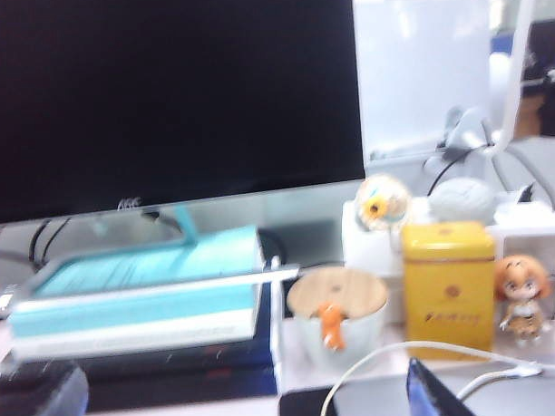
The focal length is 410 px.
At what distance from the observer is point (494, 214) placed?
0.460 meters

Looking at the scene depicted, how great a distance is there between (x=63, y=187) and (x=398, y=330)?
1.336 ft

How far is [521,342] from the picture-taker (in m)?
0.417

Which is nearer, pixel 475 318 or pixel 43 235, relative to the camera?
pixel 475 318

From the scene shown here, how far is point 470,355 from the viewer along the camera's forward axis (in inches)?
16.05

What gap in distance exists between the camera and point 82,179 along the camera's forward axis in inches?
17.69

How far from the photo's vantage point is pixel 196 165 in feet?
1.483

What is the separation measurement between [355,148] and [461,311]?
0.200 meters

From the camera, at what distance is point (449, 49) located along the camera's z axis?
2.040 feet

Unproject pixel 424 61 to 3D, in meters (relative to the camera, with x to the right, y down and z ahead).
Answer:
(0.224, -0.224, 0.627)

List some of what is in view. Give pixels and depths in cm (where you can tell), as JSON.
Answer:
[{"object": "yellow tin", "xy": [448, 288], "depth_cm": 39.9}, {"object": "white cable", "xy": [398, 346]}]

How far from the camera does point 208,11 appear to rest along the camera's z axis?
411mm

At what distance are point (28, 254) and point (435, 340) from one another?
22.59 inches

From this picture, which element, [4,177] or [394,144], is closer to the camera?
[4,177]

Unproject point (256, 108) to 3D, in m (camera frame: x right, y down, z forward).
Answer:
(-0.022, -0.106, 0.438)

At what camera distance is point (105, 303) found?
43.2 centimetres

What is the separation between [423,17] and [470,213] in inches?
13.02
